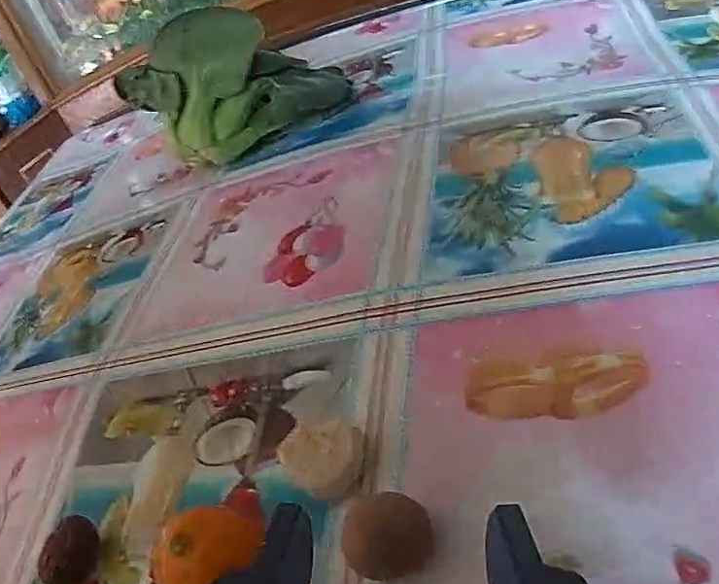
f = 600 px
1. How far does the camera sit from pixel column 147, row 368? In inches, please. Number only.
10
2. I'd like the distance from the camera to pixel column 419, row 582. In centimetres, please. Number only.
14
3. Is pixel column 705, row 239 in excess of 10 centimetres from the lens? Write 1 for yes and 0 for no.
1
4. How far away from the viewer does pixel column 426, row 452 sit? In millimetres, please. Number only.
167
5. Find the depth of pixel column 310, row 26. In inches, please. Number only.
45
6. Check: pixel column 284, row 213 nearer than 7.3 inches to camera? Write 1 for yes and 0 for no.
0
